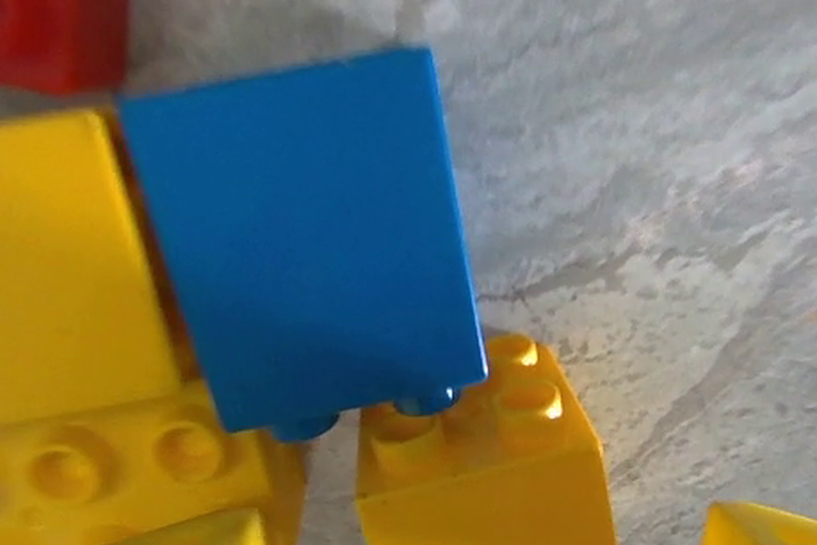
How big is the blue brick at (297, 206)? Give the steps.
True size ≈ 3.7 cm
Opposite edges: (274, 73), (335, 412)
Size in the image = sqrt((335 - 274)^2 + (412 - 73)^2) = 344 px
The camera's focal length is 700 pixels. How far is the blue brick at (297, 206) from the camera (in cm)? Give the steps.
Depth = focal length * true size / size in the image = 700 * 3.7 / 344 = 7.5 cm
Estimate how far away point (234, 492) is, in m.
0.096
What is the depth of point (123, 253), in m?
0.072
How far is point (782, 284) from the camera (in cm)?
11.8
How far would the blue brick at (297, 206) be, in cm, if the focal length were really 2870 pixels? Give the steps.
Depth = focal length * true size / size in the image = 2870 * 3.7 / 344 = 30.9 cm
